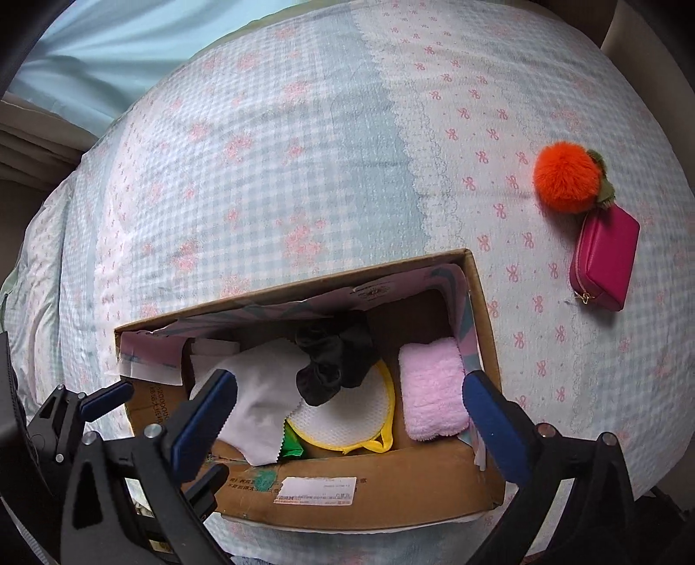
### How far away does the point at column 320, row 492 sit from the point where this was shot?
17.1 cm

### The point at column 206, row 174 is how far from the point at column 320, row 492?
38.3 cm

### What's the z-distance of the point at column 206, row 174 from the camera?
29.5 cm

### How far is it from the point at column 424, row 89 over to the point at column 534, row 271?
23.8 cm

